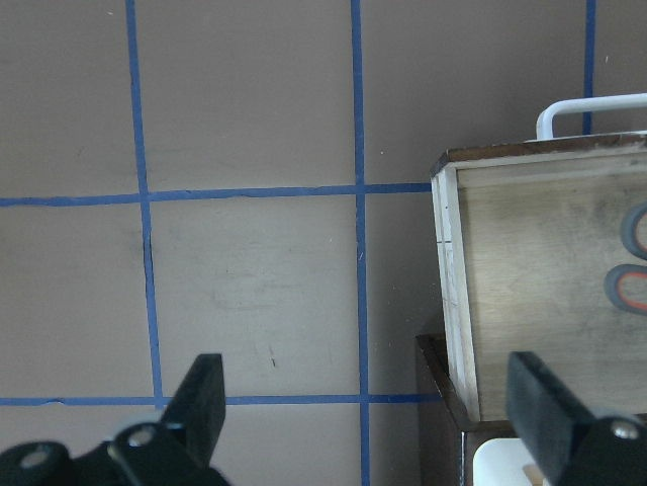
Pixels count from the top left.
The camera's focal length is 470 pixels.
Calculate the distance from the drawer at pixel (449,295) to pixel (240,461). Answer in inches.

13.3

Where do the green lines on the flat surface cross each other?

The lines on the surface are blue, not green, and they cross in a grid to the left of the wooden box.

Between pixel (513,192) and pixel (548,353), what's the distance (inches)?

5.4

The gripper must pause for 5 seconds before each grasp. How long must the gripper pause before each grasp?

It must pause for 5 seconds.

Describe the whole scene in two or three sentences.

A flat, pale surface is marked with a grid of blue lines. On the right is an open wooden box or drawer with a white handle, holding something with grey and red loops that looks like scissors. Dark gripper fingers show at the bottom of the view.

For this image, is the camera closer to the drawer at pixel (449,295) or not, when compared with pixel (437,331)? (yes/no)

yes

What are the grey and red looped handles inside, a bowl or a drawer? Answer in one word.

Drawer

